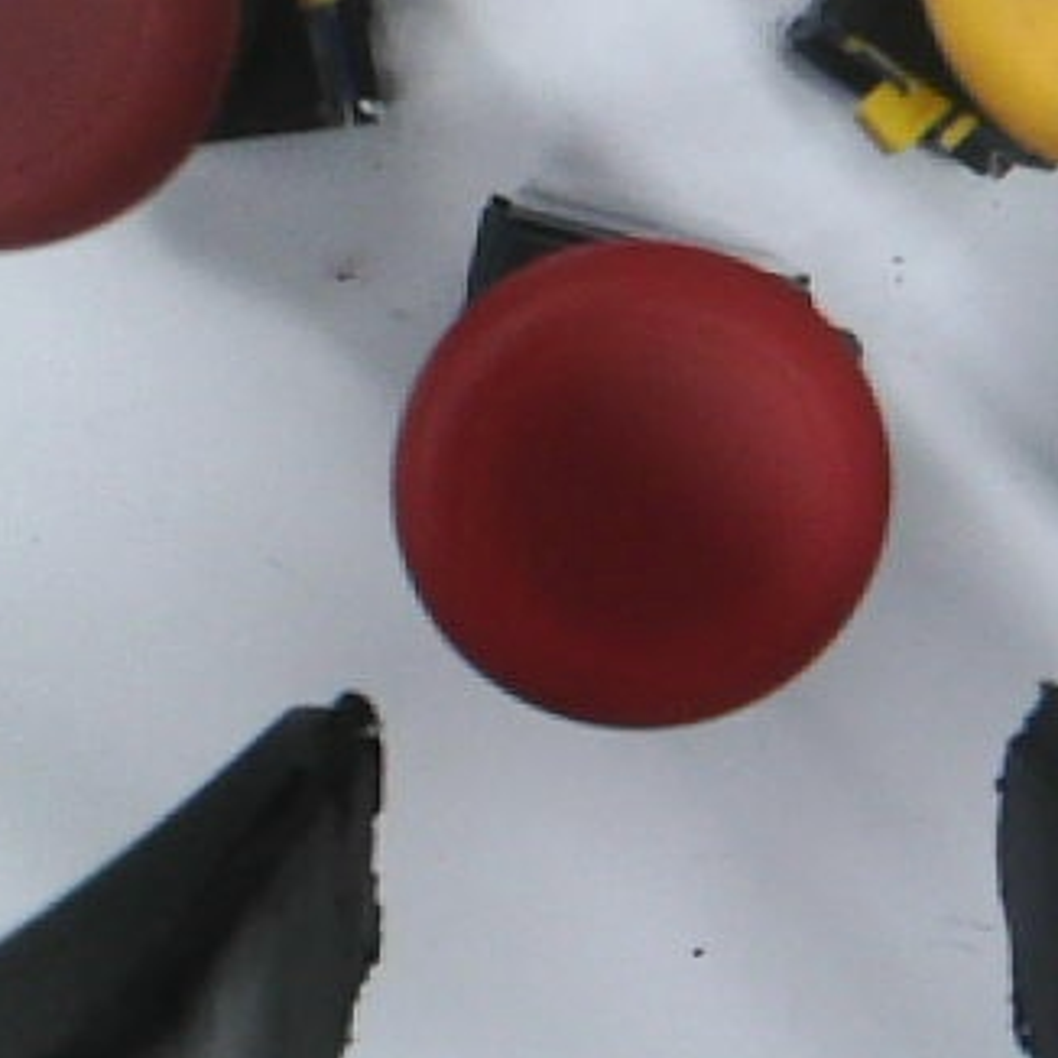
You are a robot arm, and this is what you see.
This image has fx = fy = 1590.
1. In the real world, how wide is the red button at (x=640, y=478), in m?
0.038 metres
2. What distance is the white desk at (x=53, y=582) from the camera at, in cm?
19.4 centimetres
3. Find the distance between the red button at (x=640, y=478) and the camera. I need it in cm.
12.0 centimetres
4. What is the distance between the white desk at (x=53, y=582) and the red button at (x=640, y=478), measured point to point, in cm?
10.5 centimetres
